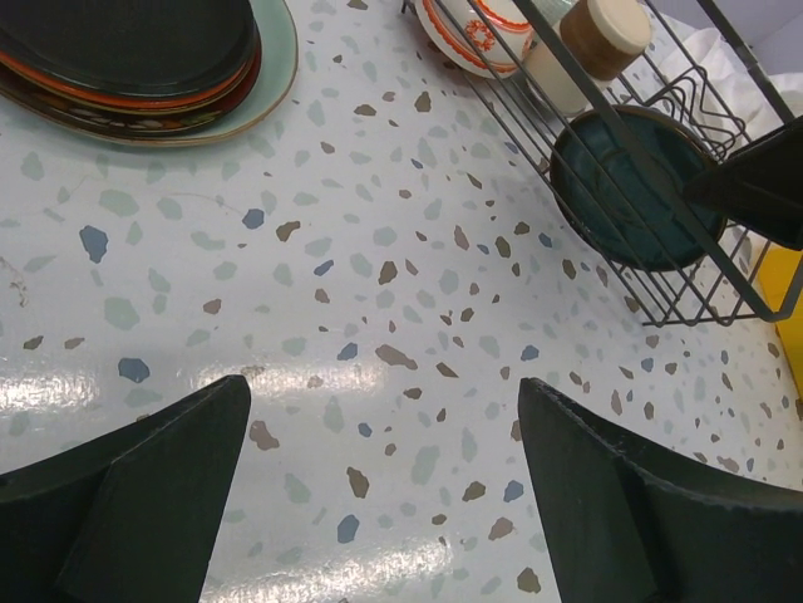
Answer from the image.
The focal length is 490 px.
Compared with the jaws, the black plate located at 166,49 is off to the left.
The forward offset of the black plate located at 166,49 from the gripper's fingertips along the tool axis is 8 in.
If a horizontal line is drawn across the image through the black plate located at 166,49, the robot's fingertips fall below it.
